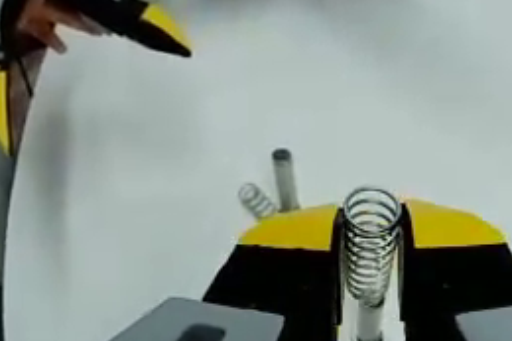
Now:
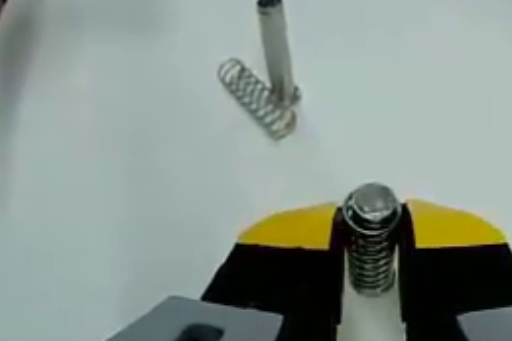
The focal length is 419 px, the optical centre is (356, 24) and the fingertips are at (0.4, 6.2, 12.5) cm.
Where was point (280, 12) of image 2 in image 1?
[290, 163]
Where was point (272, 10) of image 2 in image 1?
[285, 162]
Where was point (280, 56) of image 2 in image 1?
[290, 192]
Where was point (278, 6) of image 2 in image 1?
[289, 159]
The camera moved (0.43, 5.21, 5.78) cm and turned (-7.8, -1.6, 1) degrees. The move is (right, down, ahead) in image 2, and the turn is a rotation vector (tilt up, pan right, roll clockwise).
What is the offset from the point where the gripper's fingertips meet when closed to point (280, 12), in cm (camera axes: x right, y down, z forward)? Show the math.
Match in image 1: (290, 163)
Lens distortion: too large to triangulate
Depth ≈ 18.3 cm
Right of the camera = (x − centre x) × depth / focal length = (280 − 356) × 18.3 / 419 = -3.3 cm
Down from the camera = (y − centre y) × depth / focal length = (12 − 24) × 18.3 / 419 = -0.5 cm
From the fingertips = (right, down, depth) − fingertips = (-3.3, -0.5, 18.3) − (0.4, 6.2, 12.5) = (-3.7, -6.7, 5.8) cm
Between the fingers? no
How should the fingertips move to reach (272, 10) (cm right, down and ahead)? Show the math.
Match in image 1: (285, 162)
Lens distortion: small
Without the rotation = (285, 162) rotated by (7.8, 1.6, -1) degrees = (301, 102)
Disparity in y = 102 − 10 = 92 px
Pixels from centre = 102 − 24 = 78 px
Depth = (focal length × move down − pixels from centre × move ahead) / disparity = (419 × 5.21 − 78 × 5.78) / 92 = (2182.99 − 450.84) / 92 = 1732.15 / 92 = 18.8 cm
Right of the camera = (x − centre x) × depth / focal length = (272 − 356) × 18.8 / 419 = -3.8 cm
Down from the camera = (y − centre y) × depth / focal length = (10 − 24) × 18.8 / 419 = -0.6 cm
From the fingertips = (right, down, depth) − fingertips = (-3.8, -0.6, 18.8) − (0.4, 6.2, 12.5) = (-4.2, -6.8, 6.3) cm
Between the fingers? no
